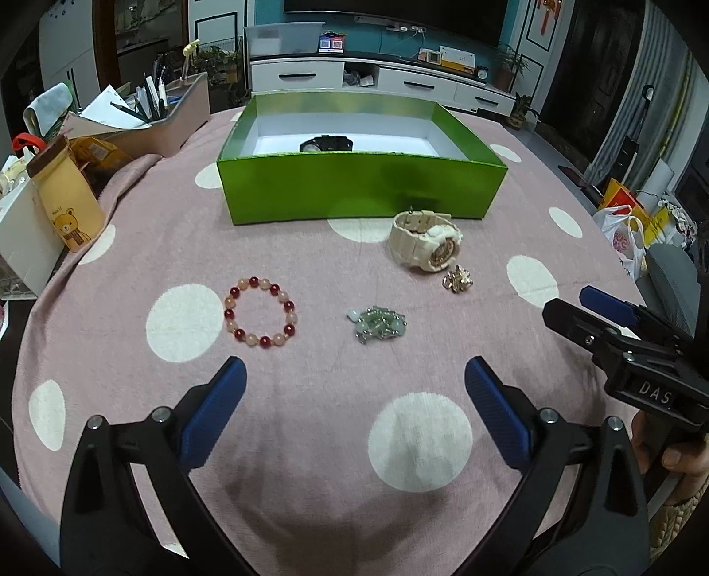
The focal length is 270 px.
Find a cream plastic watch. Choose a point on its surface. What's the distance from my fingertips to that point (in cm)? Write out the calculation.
Where the fingertips would meet: at (354, 351), depth ~ 13.1 cm
Cream plastic watch: at (426, 242), depth ~ 20.5 cm
Ahead = object depth - fingertip depth = 20.5 - 13.1 = 7.4 cm
Right of the fingertips ~ 5.6 cm
Down from the fingertips ~ -6.5 cm
Straight-line distance = sqrt(ahead**2 + right**2 + down**2) = sqrt(7.4**2 + 5.6**2 + (-6.5)**2) = 11.3 cm
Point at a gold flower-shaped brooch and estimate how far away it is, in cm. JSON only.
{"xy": [459, 280], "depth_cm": 21.6}
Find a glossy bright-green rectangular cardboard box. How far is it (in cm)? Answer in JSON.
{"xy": [359, 188], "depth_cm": 23.3}
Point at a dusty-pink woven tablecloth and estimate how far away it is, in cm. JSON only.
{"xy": [310, 488], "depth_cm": 12.6}
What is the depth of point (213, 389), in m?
0.08
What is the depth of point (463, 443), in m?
0.15
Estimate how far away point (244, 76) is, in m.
1.32
